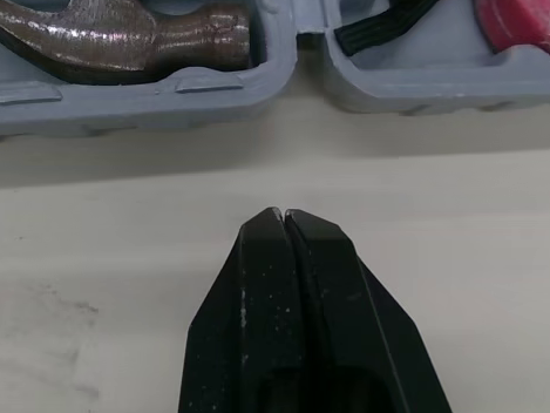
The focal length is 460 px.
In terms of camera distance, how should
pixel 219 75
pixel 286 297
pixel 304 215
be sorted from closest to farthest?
pixel 286 297, pixel 304 215, pixel 219 75

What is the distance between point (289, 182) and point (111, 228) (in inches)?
2.06

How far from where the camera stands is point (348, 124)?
0.464ft

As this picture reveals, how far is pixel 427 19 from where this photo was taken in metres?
0.142

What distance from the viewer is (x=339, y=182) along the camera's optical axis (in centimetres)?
13.9

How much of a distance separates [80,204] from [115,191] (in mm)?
10

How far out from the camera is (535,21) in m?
0.132

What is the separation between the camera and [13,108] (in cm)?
11.0

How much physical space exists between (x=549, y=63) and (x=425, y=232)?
60 mm

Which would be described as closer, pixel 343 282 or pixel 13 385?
pixel 343 282

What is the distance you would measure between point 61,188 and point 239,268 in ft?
0.259

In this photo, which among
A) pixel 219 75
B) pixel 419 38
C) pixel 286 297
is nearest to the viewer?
pixel 286 297

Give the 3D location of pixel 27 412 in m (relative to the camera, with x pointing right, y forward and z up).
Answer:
(-0.064, 0.117, -0.053)

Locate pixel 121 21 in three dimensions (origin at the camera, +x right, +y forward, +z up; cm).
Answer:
(-4.1, 11.8, 4.9)

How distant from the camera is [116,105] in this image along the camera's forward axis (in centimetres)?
11.2

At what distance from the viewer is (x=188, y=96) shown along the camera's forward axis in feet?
0.378

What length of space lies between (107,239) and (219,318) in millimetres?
71

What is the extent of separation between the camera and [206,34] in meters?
0.120

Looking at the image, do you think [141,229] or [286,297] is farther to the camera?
[141,229]

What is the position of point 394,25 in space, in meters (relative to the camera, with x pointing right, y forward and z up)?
(0.035, 0.135, 0.054)

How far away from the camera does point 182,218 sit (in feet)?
0.427

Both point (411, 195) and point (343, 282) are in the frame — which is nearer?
point (343, 282)

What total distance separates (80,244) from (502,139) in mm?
133
